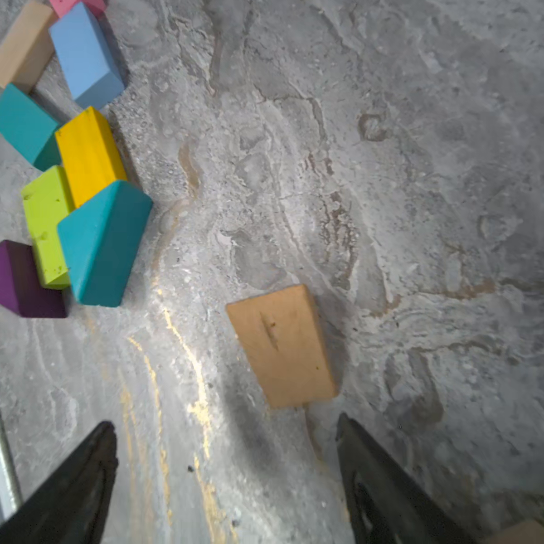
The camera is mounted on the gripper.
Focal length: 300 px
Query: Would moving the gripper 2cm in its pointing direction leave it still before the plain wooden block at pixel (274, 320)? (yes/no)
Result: yes
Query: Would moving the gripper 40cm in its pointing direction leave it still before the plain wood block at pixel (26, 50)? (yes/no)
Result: no
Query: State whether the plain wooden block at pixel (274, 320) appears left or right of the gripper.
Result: right
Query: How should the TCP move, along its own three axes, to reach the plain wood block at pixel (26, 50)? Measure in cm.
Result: 13.6 to the left, 11.7 up, 17.6 forward
